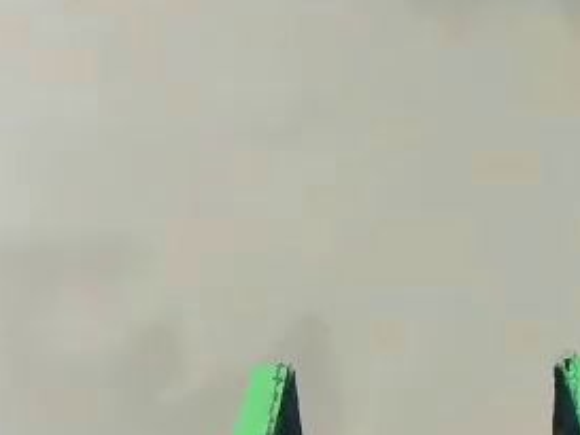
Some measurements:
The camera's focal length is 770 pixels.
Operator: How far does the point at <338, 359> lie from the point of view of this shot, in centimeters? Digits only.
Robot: 30.7
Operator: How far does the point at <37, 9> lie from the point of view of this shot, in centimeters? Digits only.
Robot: 28.2
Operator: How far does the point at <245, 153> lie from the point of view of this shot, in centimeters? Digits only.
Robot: 29.7
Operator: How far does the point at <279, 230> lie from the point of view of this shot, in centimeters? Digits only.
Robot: 30.0
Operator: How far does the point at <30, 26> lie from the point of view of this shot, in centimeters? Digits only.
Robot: 28.2
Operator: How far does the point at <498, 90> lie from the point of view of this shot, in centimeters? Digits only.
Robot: 30.9
